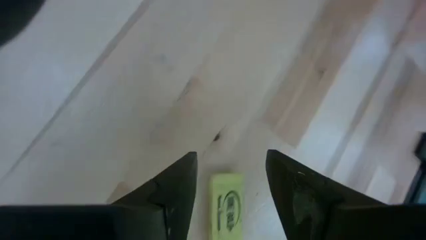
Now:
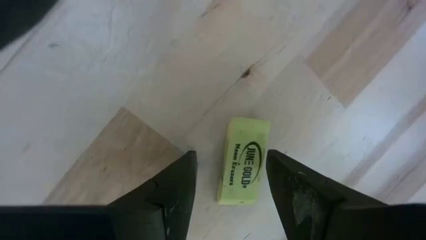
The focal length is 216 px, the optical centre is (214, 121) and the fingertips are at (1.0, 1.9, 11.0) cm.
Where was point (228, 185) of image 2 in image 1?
[216, 231]
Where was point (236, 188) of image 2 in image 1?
[223, 232]
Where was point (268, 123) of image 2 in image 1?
[240, 174]
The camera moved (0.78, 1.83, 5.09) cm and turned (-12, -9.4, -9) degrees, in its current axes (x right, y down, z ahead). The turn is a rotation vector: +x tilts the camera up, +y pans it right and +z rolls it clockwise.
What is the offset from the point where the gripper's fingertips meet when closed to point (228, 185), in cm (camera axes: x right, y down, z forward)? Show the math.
Same point in image 1: (216, 231)
Lens distortion: small
Without the rotation = (216, 231) rotated by (12, 9.4, 9) degrees = (237, 181)
Shift in x = 237 - 228 = 9 px, too small to triangulate
Depth ~ 9.7 cm
Right of the camera = (x - centre x) * depth / focal length = (228 - 214) * 9.7 / 216 = 0.6 cm
Down from the camera = (y - centre y) * depth / focal length = (185 - 121) * 9.7 / 216 = 2.9 cm
Offset = (right, down, depth) - fingertips = (0.6, 2.9, 9.7) - (1.0, 1.9, 11.0) = (-0.4, 1.0, -1.3) cm
If I closed now, would that point be between the fingertips? yes
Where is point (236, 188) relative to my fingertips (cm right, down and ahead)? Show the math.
Same point in image 1: (223, 232)
Lens distortion: small
Without the rotation = (223, 232) rotated by (12, 9.4, 9) degrees = (244, 184)
Shift in x = 244 - 236 = 8 px, too small to triangulate
Depth ~ 9.8 cm
Right of the camera = (x - centre x) * depth / focal length = (236 - 214) * 9.8 / 216 = 1.0 cm
Down from the camera = (y - centre y) * depth / focal length = (188 - 121) * 9.8 / 216 = 3.0 cm
Offset = (right, down, depth) - fingertips = (1.0, 3.0, 9.8) - (1.0, 1.9, 11.0) = (0.0, 1.1, -1.2) cm
If I closed now, would that point be between the fingertips? yes
